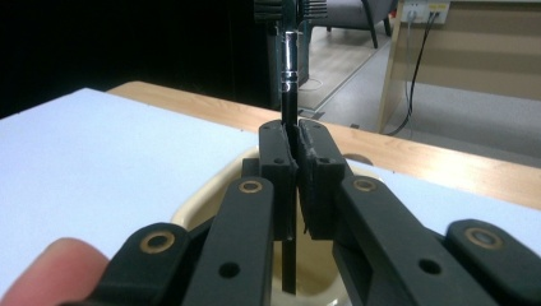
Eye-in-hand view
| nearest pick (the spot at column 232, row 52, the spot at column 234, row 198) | the spot at column 234, row 198 |
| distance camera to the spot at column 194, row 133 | 39.2 cm |
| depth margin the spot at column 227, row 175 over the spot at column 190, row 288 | 10.0 cm |
